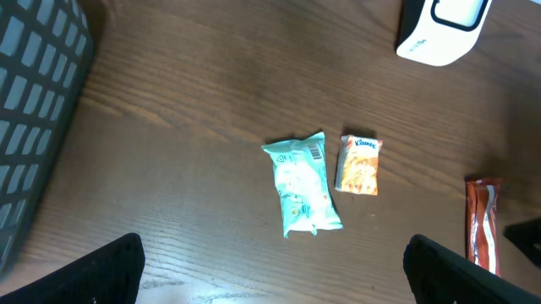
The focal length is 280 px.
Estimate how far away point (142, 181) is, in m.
0.334
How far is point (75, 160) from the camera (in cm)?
32.2
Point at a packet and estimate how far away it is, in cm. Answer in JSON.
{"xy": [356, 181], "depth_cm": 34.8}
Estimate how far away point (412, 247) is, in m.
0.091
